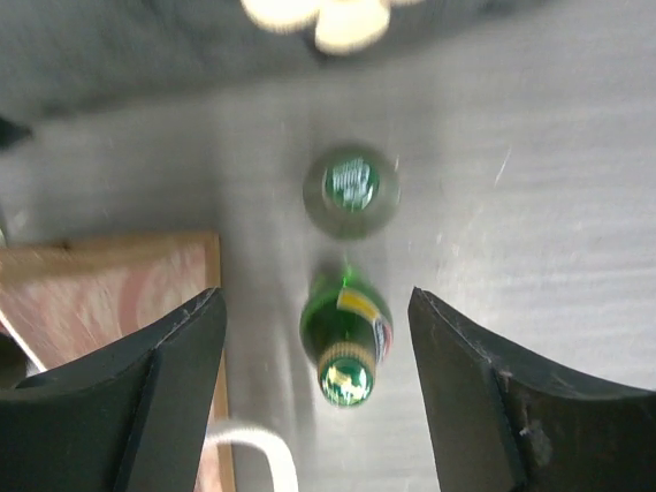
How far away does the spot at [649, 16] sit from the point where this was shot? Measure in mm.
376 mm.
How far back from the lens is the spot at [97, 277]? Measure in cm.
21.7 cm.
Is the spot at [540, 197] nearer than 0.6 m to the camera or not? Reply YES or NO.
YES.
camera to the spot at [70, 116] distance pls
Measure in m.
0.398 m.
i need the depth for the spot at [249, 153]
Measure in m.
0.394 m.
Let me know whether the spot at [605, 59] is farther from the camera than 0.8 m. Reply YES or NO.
NO.
